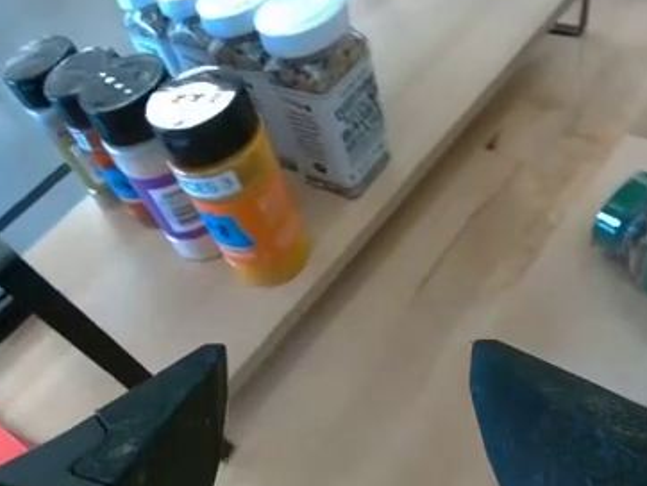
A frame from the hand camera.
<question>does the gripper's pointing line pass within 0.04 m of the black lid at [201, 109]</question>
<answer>No.</answer>
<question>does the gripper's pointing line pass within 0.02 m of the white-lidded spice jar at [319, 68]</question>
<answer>No.</answer>
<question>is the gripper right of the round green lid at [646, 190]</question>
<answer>No.</answer>
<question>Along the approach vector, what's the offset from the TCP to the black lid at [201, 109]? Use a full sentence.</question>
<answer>In the gripper's forward direction, the gap from the tips to the black lid at [201, 109] measures 5.8 in.</answer>
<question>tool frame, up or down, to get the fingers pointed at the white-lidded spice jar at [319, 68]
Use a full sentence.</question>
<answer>To aim directly at the white-lidded spice jar at [319, 68], the end effector must shift, in its own frame, up.</answer>
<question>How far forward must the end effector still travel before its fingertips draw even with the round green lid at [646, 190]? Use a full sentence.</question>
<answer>The fingertips would draw even with the round green lid at [646, 190] after a forward move of 7.4 in.</answer>
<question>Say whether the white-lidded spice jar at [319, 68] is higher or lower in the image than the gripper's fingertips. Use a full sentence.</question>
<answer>In the image, the white-lidded spice jar at [319, 68] appears higher than the gripper's fingertips.</answer>
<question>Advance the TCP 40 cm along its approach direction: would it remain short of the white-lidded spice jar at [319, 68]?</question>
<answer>No.</answer>
